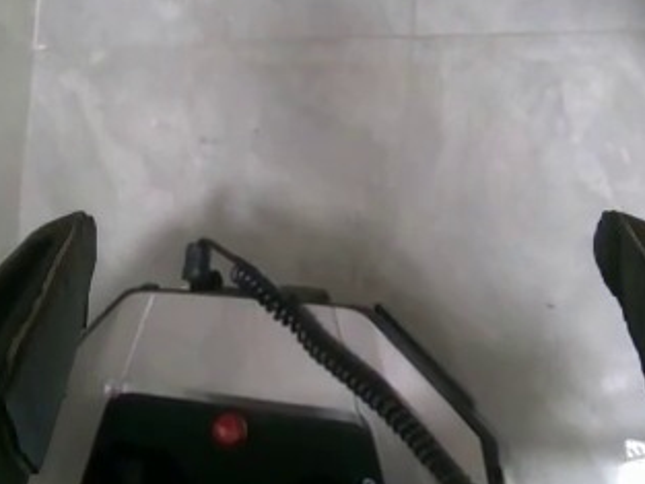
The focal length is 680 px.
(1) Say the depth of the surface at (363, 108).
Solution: 0.888 m
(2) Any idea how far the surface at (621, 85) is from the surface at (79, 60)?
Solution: 0.762 m
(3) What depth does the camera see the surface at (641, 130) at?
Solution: 0.789 m
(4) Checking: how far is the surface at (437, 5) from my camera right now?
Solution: 0.874 m
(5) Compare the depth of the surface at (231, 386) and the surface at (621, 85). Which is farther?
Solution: the surface at (621, 85)
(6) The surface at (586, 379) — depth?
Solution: 0.777 m
